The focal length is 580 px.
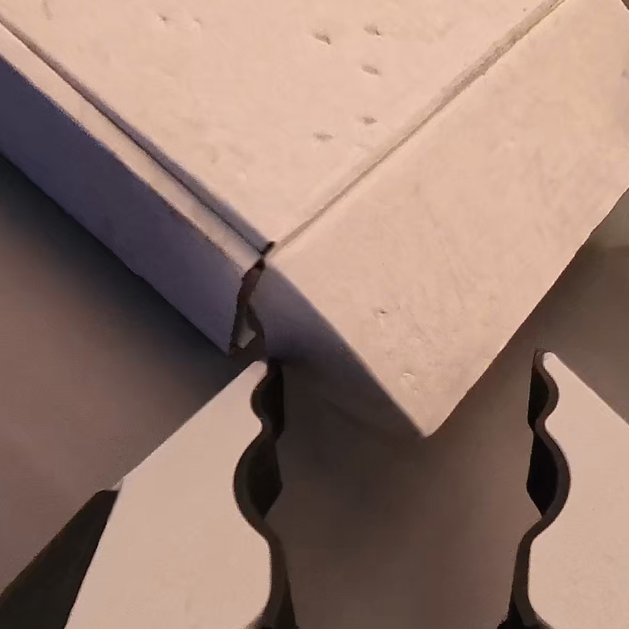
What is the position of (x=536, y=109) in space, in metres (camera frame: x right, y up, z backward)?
(0.060, 0.053, -0.157)

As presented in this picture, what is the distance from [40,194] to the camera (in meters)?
0.180

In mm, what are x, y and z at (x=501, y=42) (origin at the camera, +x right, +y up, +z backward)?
(51, 70, -160)

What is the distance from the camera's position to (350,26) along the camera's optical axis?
0.151m

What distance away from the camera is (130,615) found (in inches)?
2.80

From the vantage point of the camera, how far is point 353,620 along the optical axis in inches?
5.92

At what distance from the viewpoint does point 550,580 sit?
6.7 cm

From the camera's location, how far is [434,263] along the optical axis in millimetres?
133

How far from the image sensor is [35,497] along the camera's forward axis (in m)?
0.149

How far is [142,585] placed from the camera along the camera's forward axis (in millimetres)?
75

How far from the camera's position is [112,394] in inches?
6.40

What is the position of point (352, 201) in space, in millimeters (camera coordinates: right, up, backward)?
(10, 23, -130)
